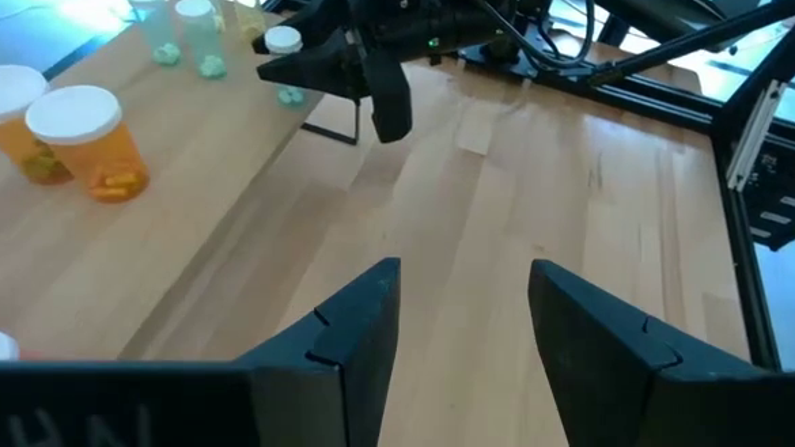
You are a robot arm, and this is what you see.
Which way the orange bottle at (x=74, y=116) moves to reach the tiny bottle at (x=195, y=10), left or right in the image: right.
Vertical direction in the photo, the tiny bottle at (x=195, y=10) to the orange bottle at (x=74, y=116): down.
